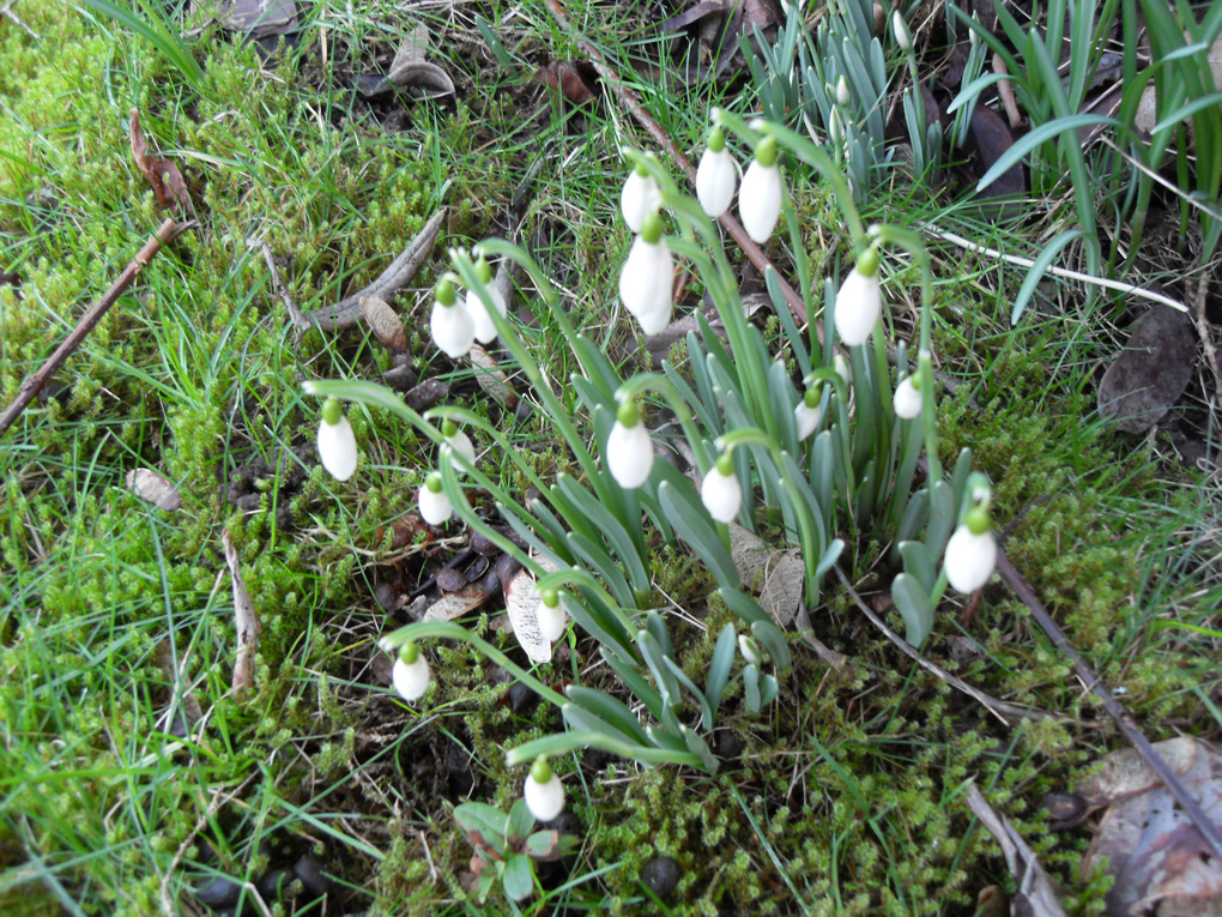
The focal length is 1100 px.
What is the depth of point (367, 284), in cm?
47.7
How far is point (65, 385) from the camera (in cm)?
45.2
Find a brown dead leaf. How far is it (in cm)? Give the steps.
Location: (1149, 370)
Opposite edges: (1118, 427), (1180, 312)
Apparent size = sqrt((1180 - 1118)^2 + (427 - 312)^2) = 131 px
Real size: about 4.8 cm
Depth = focal length * real size / apparent size = 1100 * 4.8 / 131 = 40.3 cm
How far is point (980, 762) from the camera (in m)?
0.326
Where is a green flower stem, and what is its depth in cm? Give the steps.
Location: (530, 361)
Opposite edges: (483, 246), (608, 502)
Apparent size = sqrt((608 - 483)^2 + (502 - 246)^2) = 285 px
Real size: about 8.0 cm
Depth = focal length * real size / apparent size = 1100 * 8.0 / 285 = 30.9 cm
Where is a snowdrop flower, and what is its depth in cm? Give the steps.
Location: (649, 278)
Opposite edges: (648, 332), (651, 212)
Apparent size = sqrt((651 - 648)^2 + (332 - 212)^2) = 120 px
Real size: about 3.0 cm
Depth = focal length * real size / apparent size = 1100 * 3.0 / 120 = 27.5 cm
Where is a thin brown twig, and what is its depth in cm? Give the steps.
Location: (938, 670)
Opposite edges: (836, 572), (1056, 717)
Apparent size = sqrt((1056 - 836)^2 + (717 - 572)^2) = 263 px
Real size: about 7.7 cm
Depth = focal length * real size / apparent size = 1100 * 7.7 / 263 = 32.2 cm
